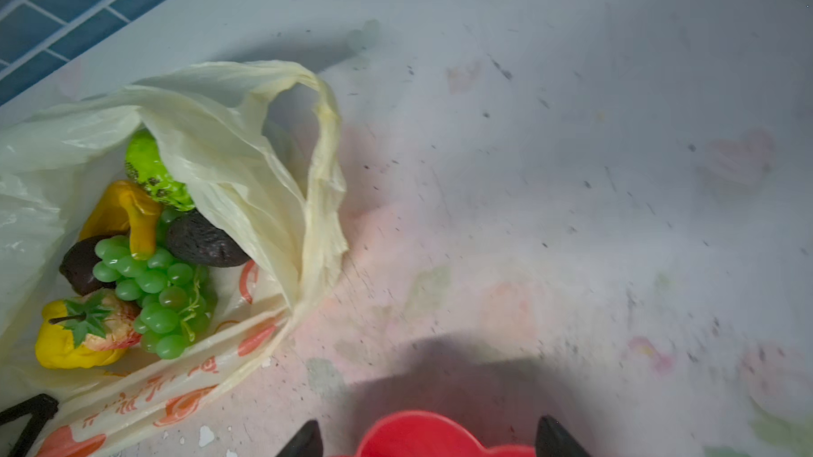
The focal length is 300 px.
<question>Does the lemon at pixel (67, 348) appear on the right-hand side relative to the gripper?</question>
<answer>no</answer>
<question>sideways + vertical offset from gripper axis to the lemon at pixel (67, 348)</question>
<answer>Go 32.2 cm to the left and 10.1 cm down.</answer>
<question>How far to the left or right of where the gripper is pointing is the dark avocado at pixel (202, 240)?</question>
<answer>From here, 18.8 cm to the left.</answer>
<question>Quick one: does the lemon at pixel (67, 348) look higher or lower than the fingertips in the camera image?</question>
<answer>In the camera image, the lemon at pixel (67, 348) appears higher than the fingertips.</answer>
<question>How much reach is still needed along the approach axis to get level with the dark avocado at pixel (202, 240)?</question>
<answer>17.0 cm forward.</answer>
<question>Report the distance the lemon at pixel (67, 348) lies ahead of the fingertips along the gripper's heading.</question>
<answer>14.4 cm more.</answer>
